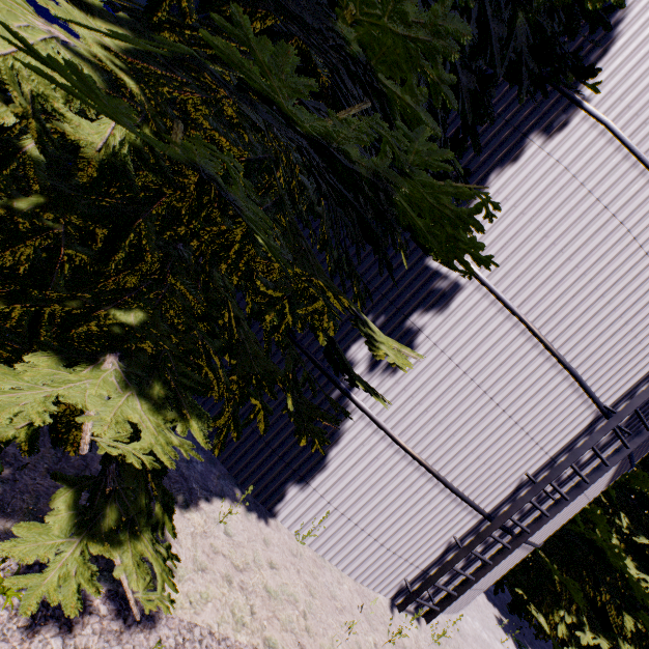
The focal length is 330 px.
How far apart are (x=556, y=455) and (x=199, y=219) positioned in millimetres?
7690

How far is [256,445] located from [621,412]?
6.81 metres

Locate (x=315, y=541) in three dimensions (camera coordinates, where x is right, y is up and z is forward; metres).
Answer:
(-0.18, -4.28, 6.52)

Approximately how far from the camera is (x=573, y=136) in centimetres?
552

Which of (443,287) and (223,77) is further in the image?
(443,287)

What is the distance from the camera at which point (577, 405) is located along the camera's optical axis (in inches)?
249

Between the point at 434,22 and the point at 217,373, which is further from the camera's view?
the point at 217,373

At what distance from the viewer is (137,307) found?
11.9 feet

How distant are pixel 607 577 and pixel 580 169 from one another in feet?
38.1

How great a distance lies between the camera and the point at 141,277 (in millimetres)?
3879

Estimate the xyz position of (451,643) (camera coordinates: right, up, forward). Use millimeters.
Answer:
(2902, -7290, 7573)

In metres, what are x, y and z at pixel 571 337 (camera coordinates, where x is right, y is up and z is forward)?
(4.41, -0.23, 5.93)

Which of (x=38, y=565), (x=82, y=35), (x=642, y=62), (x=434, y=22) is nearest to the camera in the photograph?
(x=434, y=22)

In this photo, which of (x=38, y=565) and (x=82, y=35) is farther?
(x=38, y=565)

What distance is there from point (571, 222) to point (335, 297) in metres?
4.44

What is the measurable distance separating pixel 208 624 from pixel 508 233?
716 cm

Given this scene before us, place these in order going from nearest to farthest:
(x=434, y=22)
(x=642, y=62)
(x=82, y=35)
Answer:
(x=434, y=22)
(x=82, y=35)
(x=642, y=62)

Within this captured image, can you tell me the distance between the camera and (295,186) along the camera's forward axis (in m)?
4.67

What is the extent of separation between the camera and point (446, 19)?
2063 millimetres

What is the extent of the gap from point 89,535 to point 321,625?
167 inches

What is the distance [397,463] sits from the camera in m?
6.27

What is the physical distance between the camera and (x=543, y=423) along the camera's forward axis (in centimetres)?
632

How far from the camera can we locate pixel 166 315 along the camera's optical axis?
12.7ft
